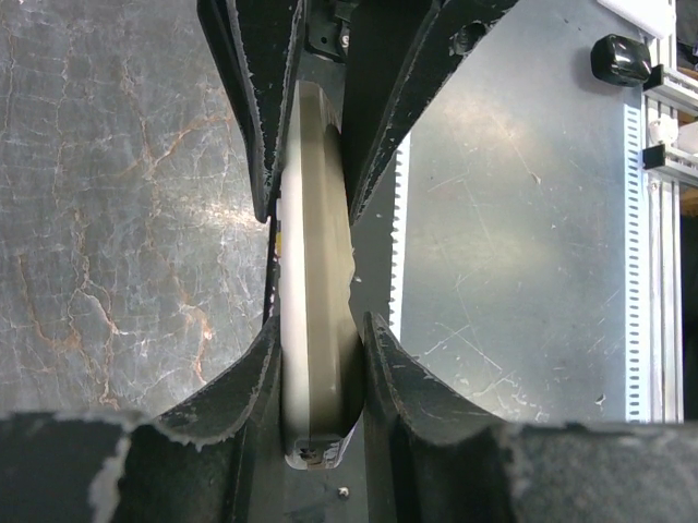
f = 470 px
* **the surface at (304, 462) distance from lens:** 12cm
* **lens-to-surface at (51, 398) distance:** 31cm
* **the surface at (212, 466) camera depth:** 5cm
